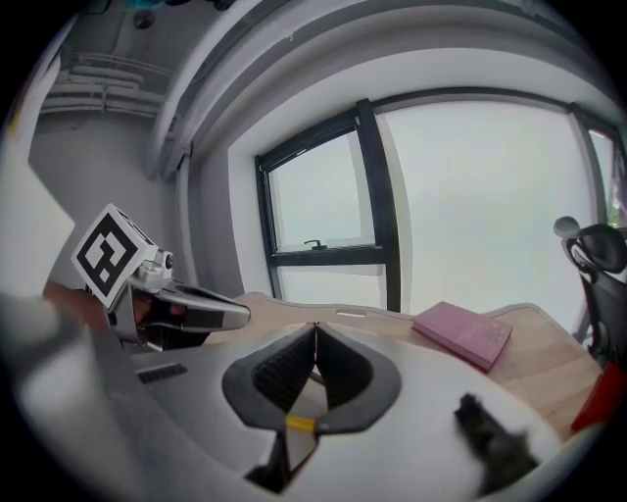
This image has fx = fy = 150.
extra depth of the point at (292, 284) over the point at (368, 256) - 396 mm
the point at (439, 233) depth value - 646 mm
the point at (343, 310) to the point at (302, 276) dist - 614 mm
the point at (302, 276) camera distance - 1123 mm
range to the point at (296, 178) - 1034 mm
larger camera distance the point at (343, 310) or the point at (270, 237) - The point at (270, 237)
the point at (368, 256) distance from the point at (296, 178) - 754 mm
